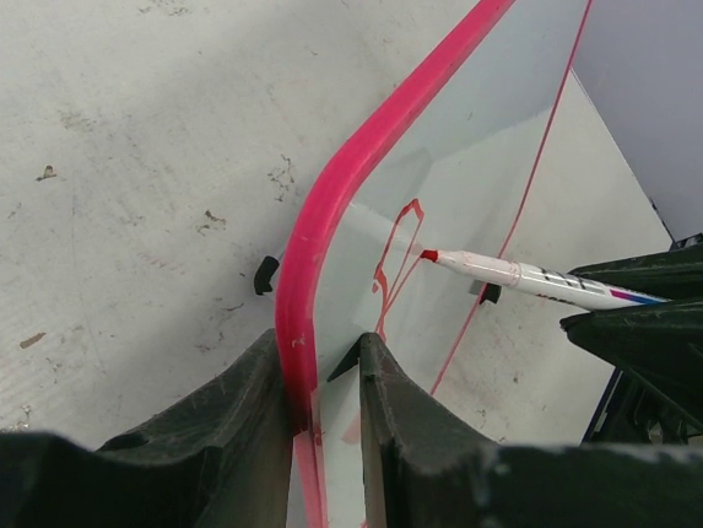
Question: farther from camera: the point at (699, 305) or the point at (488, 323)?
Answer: the point at (488, 323)

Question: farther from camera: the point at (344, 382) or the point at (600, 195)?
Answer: the point at (600, 195)

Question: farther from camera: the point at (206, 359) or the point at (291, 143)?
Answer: the point at (291, 143)

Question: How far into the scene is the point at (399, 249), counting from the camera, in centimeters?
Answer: about 14.4 cm

